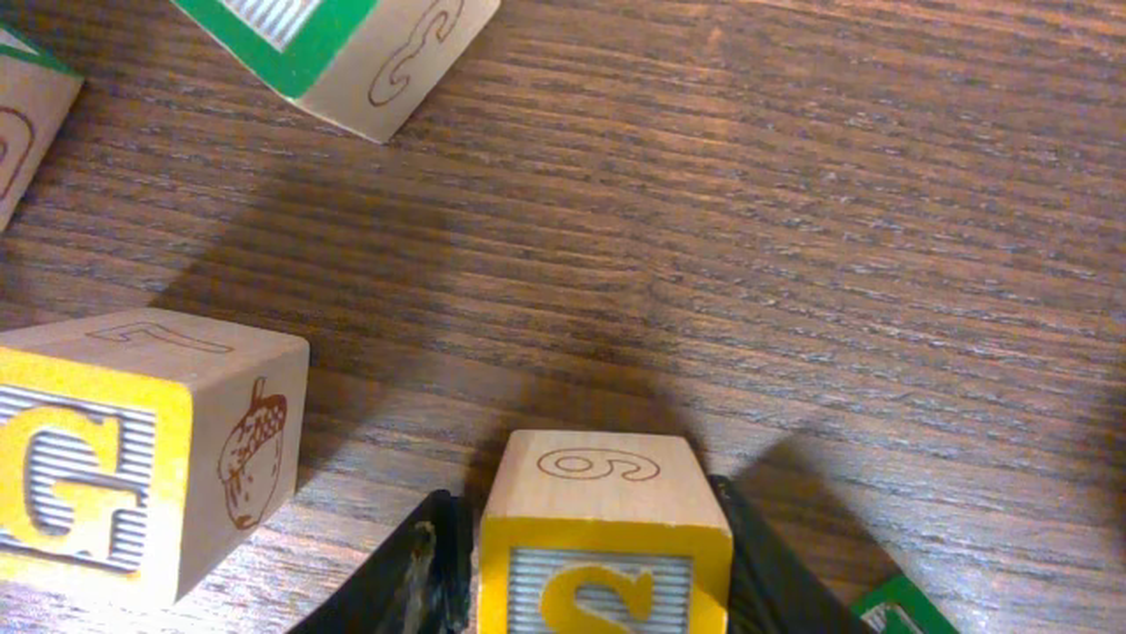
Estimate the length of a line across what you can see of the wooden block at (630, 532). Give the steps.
True size ≈ 3.0 cm
Endpoints: (482, 532), (731, 532)
Apparent size = 731 − 482 = 249 px
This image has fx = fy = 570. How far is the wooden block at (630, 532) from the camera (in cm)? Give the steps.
Depth = focal length × true size ÷ apparent size = 570 × 3.0 ÷ 249 = 6.9 cm
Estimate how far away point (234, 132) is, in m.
0.096
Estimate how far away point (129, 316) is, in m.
0.093
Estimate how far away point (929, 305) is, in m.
0.095
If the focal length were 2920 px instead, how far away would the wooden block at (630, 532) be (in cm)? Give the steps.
Depth = focal length × true size ÷ apparent size = 2920 × 3.0 ÷ 249 = 35.2 cm
